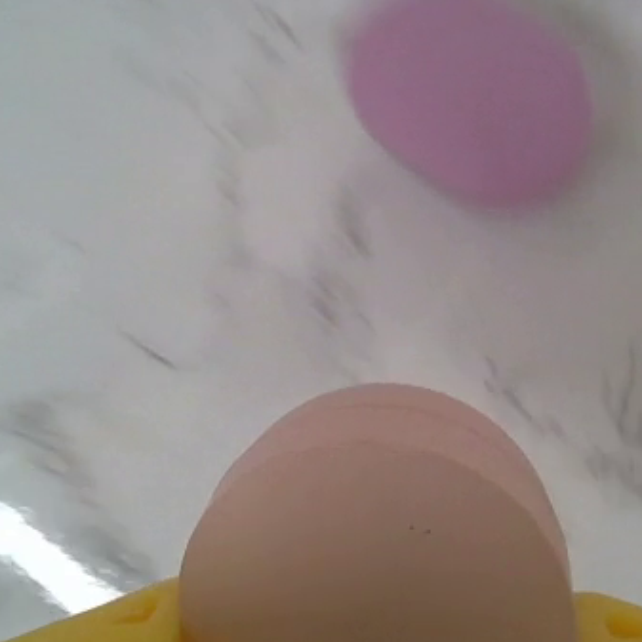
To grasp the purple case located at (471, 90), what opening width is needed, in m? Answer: approx. 0.059 m
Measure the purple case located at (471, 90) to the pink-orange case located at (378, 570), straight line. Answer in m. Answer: approx. 0.117 m
